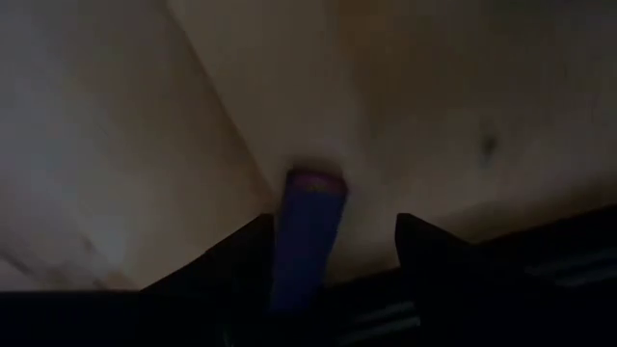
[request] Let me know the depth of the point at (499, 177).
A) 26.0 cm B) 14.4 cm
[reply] B
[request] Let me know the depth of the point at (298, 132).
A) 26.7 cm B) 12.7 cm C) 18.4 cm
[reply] B
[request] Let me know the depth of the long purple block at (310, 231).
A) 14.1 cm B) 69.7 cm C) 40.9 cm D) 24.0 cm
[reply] A
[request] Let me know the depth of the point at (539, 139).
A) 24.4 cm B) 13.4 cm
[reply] B
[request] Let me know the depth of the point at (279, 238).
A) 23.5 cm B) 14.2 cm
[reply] B
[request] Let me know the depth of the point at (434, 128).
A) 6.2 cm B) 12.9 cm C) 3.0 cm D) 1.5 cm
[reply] B
